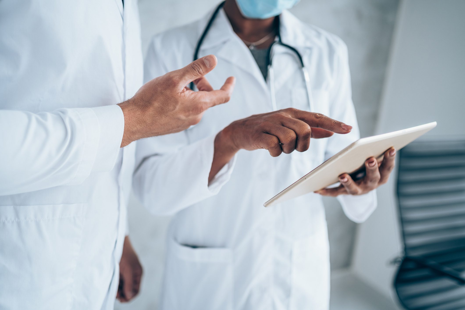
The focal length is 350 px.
[request] Distance of the white tablet at x=350, y=161 from the lens?
[reply] 48.9 cm
[request] Compare the depth of the silver necklace at x=258, y=42 and point x=20, y=100; which is closer to the camera?
[reply] point x=20, y=100
[request] Does point x=152, y=63 lie farther from the camera than point x=58, y=94? (Y/N)
[reply] Y
[request] Point x=193, y=152 — depth?
[reply] 60.5 cm
[request] Could you work out the distance between the white tablet at x=350, y=161 and the silver necklace at x=258, y=42?
[reply] 38.5 cm
[request] Between point x=193, y=152 and point x=20, y=100, how far is it?
[reply] 26.5 cm
